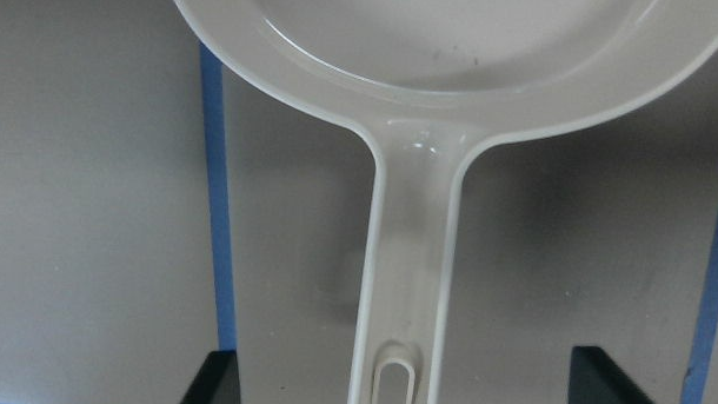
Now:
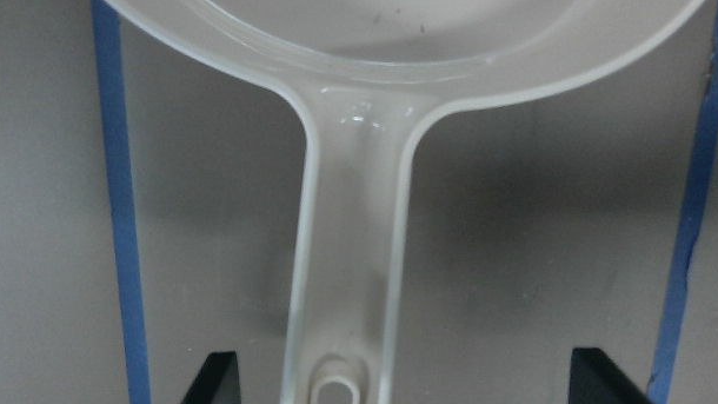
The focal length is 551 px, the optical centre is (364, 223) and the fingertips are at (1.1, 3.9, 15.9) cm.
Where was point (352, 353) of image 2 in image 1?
[410, 339]
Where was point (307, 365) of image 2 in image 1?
[372, 349]
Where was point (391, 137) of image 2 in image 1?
[446, 160]
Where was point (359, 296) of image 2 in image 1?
[416, 292]
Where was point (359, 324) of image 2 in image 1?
[416, 315]
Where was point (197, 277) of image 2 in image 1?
[279, 273]
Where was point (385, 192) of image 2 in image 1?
[439, 207]
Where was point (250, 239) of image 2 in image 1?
[324, 241]
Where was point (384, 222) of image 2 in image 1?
[438, 231]
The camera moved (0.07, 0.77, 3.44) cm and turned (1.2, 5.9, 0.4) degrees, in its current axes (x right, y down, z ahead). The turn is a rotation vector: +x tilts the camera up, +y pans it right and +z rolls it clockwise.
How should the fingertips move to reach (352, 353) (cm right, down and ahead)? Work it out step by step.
In image 1: (410, 339)
Lens distortion: small
Without the rotation = (410, 339) rotated by (-1.2, -5.9, -0.4) degrees = (354, 351)
Shift in x = 354 - 352 = 2 px, too small to triangulate
Depth ≈ 16.6 cm
Right of the camera = (x - centre x) * depth / focal length = (352 - 364) * 16.6 / 551 = -0.4 cm
Down from the camera = (y - centre y) * depth / focal length = (353 - 223) * 16.6 / 551 = 3.9 cm
Offset = (right, down, depth) - fingertips = (-0.4, 3.9, 16.6) - (1.1, 3.9, 15.9) = (-1.5, 0.0, 0.7) cm
Between the fingers? maybe
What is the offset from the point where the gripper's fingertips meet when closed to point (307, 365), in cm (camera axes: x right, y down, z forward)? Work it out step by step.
In image 1: (372, 349)
Lens distortion: small
Without the rotation = (372, 349) rotated by (-1.2, -5.9, -0.4) degrees = (316, 362)
Shift in x = 316 - 307 = 9 px, too small to triangulate
Depth ≈ 16.2 cm
Right of the camera = (x - centre x) * depth / focal length = (307 - 364) * 16.2 / 551 = -1.7 cm
Down from the camera = (y - centre y) * depth / focal length = (365 - 223) * 16.2 / 551 = 4.2 cm
Offset = (right, down, depth) - fingertips = (-1.7, 4.2, 16.2) - (1.1, 3.9, 15.9) = (-2.8, 0.3, 0.3) cm
Between the fingers? maybe
